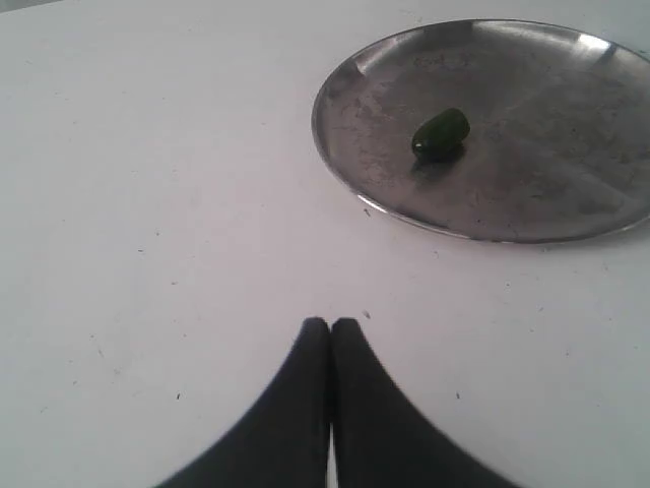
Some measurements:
Relative to the camera, where is the vegetable? Axes are x right, y down, z forward; units are cm. Answer: (7.8, -5.8, 32.3)
